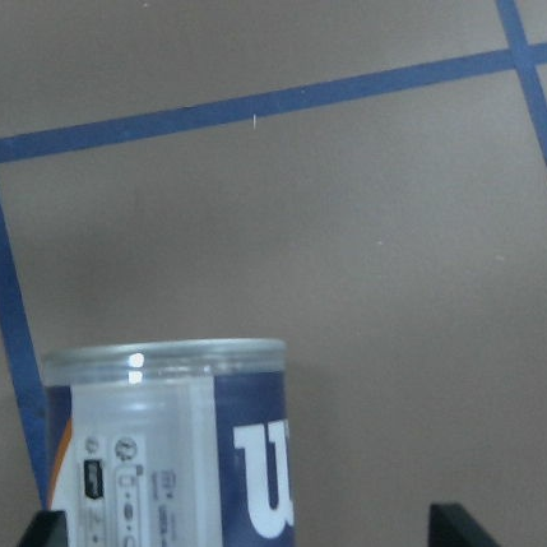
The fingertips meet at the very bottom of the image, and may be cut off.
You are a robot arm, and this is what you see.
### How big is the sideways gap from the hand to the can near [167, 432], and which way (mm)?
left 20 mm

